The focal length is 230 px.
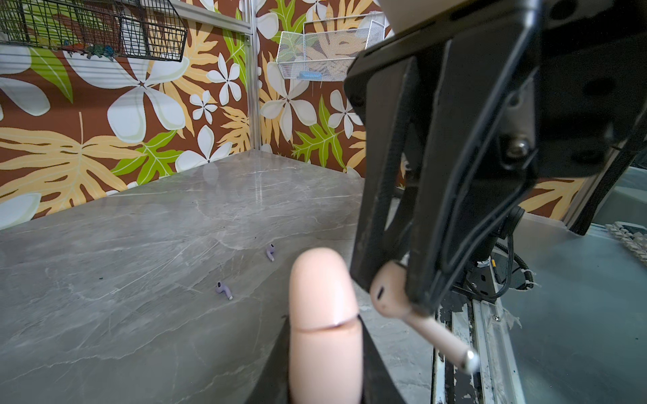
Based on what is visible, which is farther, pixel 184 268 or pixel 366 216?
pixel 184 268

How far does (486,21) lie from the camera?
2.62 inches

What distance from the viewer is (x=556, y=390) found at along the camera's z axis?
25.5 centimetres

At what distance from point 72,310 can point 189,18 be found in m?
0.669

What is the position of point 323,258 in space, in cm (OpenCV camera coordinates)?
(0.0, 1.9, 7.8)

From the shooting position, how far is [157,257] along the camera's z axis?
1.228ft

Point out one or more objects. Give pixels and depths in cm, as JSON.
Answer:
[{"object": "charging case", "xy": [324, 290], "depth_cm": 7.1}]

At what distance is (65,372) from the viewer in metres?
0.232

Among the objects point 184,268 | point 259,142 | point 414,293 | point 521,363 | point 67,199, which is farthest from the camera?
point 259,142

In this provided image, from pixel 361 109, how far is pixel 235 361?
28.0 cm

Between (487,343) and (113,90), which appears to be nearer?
(487,343)

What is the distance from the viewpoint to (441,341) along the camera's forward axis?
0.201 ft

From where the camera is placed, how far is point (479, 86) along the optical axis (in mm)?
63

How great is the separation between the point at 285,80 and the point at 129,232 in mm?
645

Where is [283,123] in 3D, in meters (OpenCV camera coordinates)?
(-0.151, -0.281, 0.885)

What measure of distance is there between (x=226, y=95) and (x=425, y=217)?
0.883 metres

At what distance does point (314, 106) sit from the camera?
79.8 cm

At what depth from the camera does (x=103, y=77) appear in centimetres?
49.9
